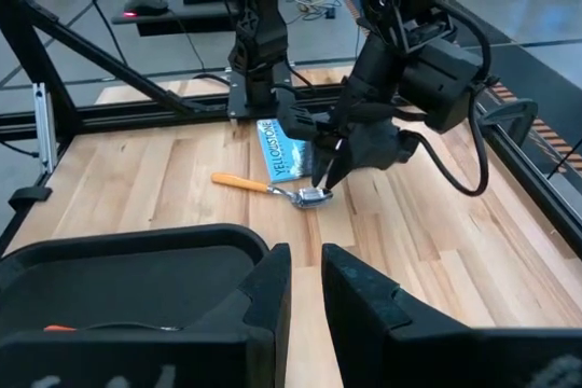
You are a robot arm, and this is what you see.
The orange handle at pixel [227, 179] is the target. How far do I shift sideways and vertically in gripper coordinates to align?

left: 8.4 cm / down: 10.9 cm

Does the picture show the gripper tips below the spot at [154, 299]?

no

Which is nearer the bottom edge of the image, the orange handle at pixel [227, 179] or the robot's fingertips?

the robot's fingertips

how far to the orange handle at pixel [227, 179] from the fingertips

43.7 cm

